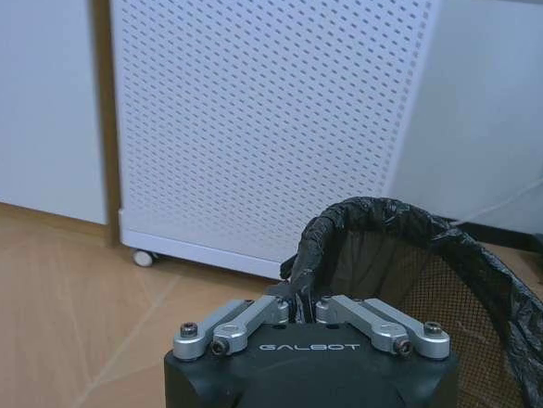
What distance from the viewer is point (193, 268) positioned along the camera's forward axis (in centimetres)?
88.8

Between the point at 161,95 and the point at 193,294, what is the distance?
0.420 meters

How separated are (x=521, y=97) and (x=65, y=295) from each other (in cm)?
125.5

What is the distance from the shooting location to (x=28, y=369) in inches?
23.27

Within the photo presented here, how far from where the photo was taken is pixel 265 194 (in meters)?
0.719

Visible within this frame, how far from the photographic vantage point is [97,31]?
701 mm

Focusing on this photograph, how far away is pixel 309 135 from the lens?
656 mm

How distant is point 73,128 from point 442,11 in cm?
96.2

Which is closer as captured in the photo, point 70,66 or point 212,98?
point 212,98

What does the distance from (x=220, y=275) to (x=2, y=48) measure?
0.654 metres

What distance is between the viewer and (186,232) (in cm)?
79.3

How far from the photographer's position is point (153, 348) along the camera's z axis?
65.6 centimetres

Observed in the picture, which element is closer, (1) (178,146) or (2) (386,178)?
(2) (386,178)

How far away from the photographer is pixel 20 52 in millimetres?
741

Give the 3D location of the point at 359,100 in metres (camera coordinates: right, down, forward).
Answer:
(0.148, -0.174, 0.615)

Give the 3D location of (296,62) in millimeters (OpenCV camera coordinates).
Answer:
(41, -237, 614)

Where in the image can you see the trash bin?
[500,286]

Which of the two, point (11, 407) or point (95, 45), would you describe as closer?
point (11, 407)
